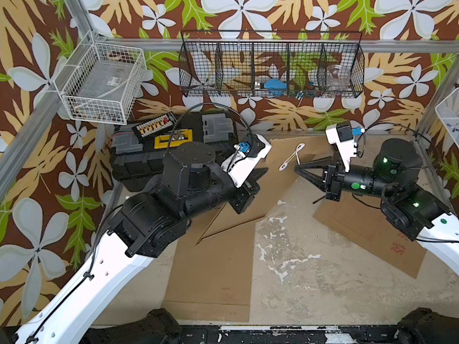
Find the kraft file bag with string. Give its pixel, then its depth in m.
(209, 280), 0.860 m
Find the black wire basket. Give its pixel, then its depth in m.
(267, 63), 0.983 m
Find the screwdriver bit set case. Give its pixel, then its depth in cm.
(144, 128), 96.0 cm
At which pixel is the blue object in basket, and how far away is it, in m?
(277, 87), 0.956 m
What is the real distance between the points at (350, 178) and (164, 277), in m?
0.622
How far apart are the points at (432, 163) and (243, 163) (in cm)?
97.2
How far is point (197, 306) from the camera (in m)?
0.816
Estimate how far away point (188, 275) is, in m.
0.869
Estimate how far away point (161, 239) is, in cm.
41.1
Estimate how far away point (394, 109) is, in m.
1.182
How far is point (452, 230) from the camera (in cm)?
48.7
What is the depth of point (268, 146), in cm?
50.4
